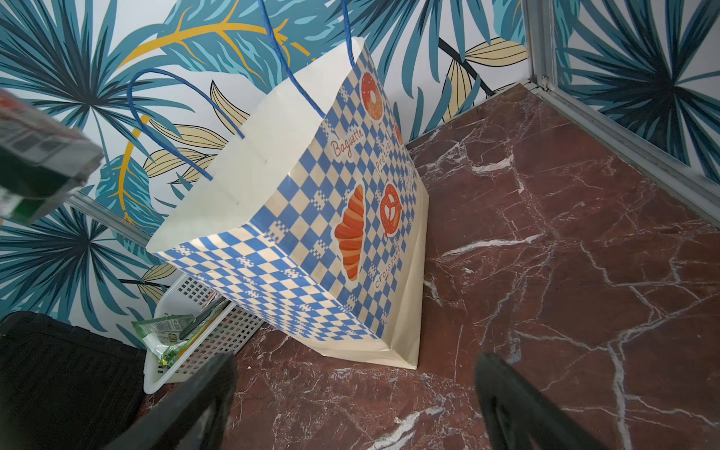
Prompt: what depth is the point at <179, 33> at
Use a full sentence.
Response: The distance from the camera to the point at <179, 33> is 0.511 meters.

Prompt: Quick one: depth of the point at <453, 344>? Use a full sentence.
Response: Along the camera's viewing axis, the point at <453, 344> is 0.309 meters out.

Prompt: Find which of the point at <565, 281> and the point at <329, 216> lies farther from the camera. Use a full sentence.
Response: Between the point at <565, 281> and the point at <329, 216>, the greater distance from the camera belongs to the point at <565, 281>.

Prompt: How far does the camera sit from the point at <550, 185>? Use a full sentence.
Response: From where the picture was taken, the point at <550, 185> is about 0.364 meters away.

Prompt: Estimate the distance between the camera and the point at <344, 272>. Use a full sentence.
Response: Along the camera's viewing axis, the point at <344, 272> is 0.208 meters out.

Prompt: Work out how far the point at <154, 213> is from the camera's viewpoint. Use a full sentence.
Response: The distance from the camera to the point at <154, 213> is 0.810 meters.

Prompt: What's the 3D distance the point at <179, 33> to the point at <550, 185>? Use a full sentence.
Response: The direct distance between the point at <179, 33> and the point at <550, 185> works out to 0.721 meters.

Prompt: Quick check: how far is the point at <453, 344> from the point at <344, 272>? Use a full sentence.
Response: As the crow flies, the point at <453, 344> to the point at <344, 272> is 0.193 meters.

